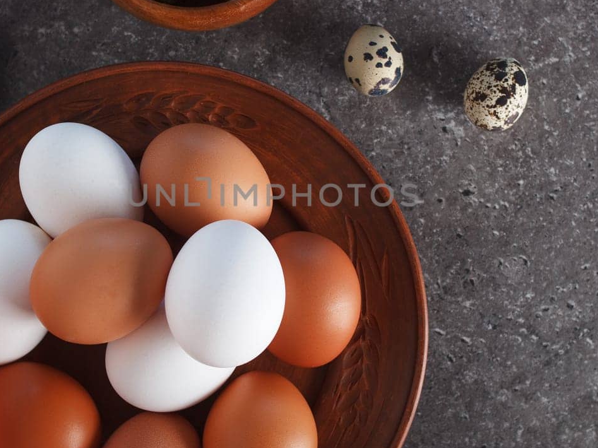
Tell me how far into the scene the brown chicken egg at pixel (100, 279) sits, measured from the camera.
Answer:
32.6 cm
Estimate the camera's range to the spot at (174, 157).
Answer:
34.9 cm
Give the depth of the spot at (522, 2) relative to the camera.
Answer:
43.5 cm
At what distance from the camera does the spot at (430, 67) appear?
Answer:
43.2 cm
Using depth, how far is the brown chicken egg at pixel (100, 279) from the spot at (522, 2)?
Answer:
24.2 cm
